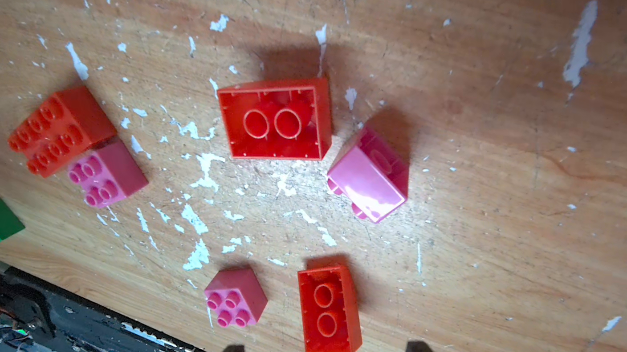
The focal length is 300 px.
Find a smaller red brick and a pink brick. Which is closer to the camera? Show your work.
Smaller red brick: pixel (329, 308), depth ≈ 19.2 cm
Pink brick: pixel (370, 179), depth ≈ 12.7 cm
Comparison: 12.7 < 19.2
Answer: pink brick
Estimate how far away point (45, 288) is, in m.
0.328
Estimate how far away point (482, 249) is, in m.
0.163
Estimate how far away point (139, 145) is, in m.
0.196
